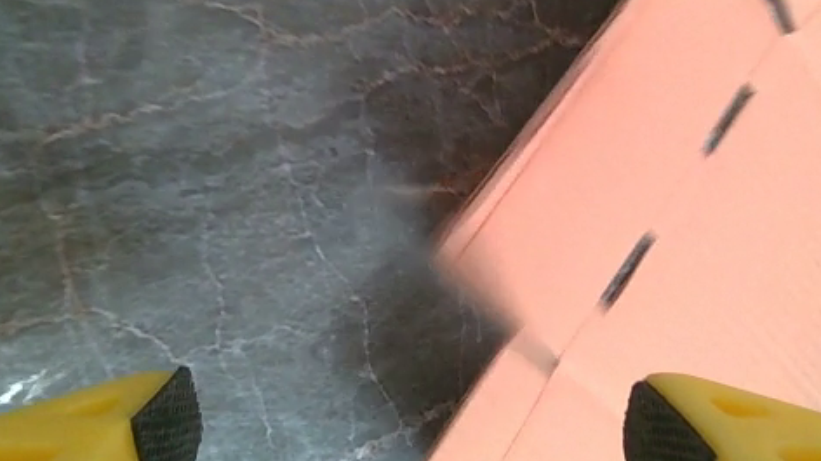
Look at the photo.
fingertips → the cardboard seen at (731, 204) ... 0.118 m.
